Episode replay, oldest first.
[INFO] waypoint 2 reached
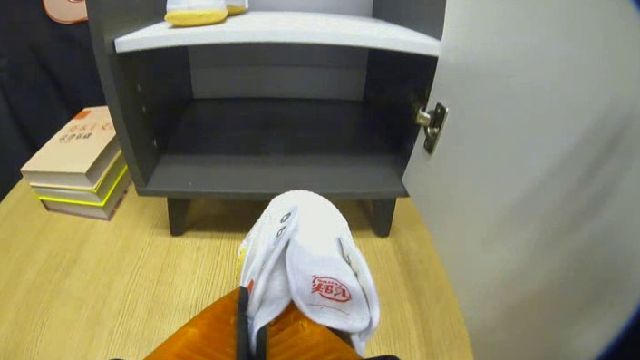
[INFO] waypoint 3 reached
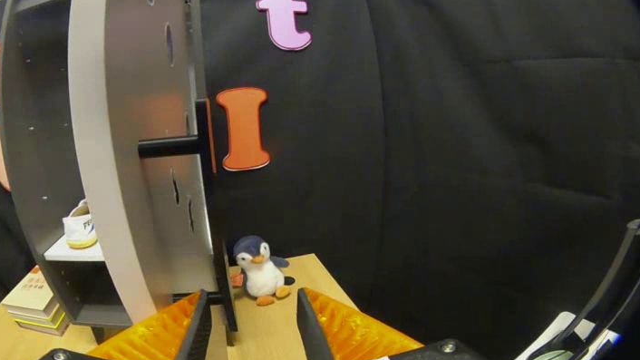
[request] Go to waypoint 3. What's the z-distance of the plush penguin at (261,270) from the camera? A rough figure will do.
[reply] It's 75cm away.
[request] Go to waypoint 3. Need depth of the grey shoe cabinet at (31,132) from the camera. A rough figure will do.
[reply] About 35cm.
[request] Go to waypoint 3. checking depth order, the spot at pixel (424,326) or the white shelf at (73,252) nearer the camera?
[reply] The white shelf at (73,252) is closest.
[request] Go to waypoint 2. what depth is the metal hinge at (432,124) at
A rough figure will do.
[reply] Roughly 29cm from the viewpoint.
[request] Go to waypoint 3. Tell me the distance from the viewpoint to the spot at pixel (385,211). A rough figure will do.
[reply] The depth is 115cm.
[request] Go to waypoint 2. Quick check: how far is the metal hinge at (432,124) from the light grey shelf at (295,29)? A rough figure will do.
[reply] Straight line: 17cm.
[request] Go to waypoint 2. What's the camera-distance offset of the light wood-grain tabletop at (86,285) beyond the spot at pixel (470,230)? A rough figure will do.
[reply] Close to 5cm.
